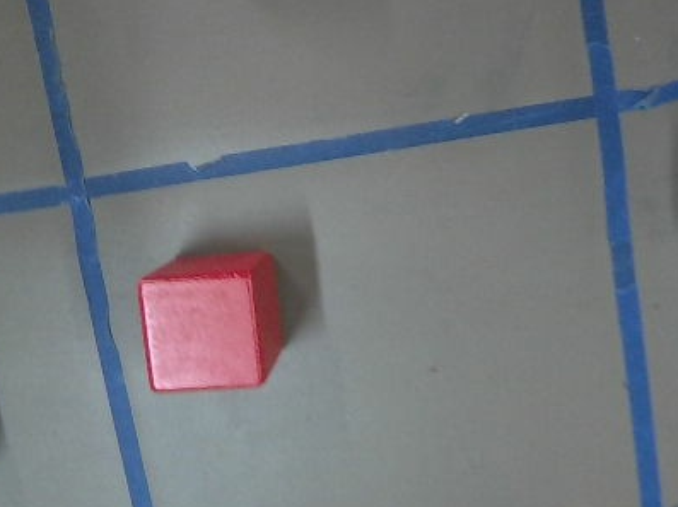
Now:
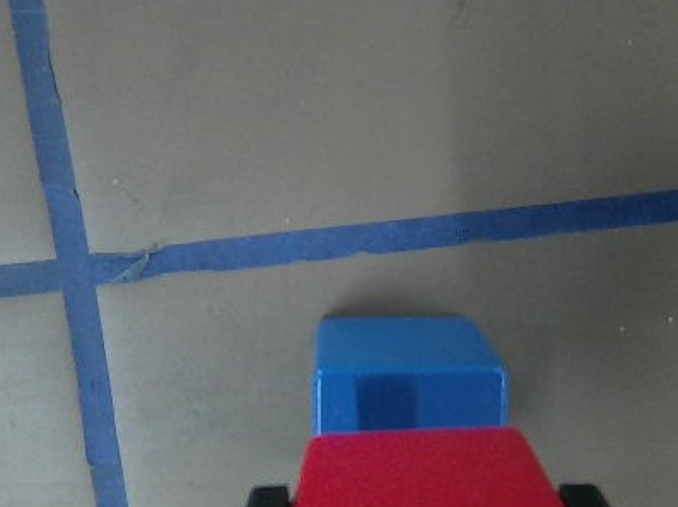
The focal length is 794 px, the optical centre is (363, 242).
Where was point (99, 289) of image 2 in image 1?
[621, 115]
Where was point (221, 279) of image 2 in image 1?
out of view
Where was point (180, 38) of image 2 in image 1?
out of view
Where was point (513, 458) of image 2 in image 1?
out of view
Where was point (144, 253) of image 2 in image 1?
[654, 88]
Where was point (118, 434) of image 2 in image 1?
[630, 219]
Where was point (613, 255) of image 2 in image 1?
out of view
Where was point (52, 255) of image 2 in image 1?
[590, 92]
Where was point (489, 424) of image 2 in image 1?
out of view
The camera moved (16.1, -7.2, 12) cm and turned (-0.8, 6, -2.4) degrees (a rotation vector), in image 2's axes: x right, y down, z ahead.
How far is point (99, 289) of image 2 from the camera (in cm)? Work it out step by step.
In image 1: (621, 115)
Lens distortion: small
With the camera's turn undone = (621, 115) rotated by (0.8, -6, 2.4) degrees = (537, 116)
Disparity in x = 537 - 99 = 438 px
Pixels from centre = 537 - 363 = 174 px
Depth = (focal length * move right - pixels from centre * move ahead) / disparity = (794 * 16.1 - 174 * 12) / 438 = (12783.4 - 2088) / 438 = 10695.4 / 438 = 24.4 cm
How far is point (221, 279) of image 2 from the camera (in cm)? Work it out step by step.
In image 1: out of view, so can't triangulate
Estimated depth: about 24.3 cm
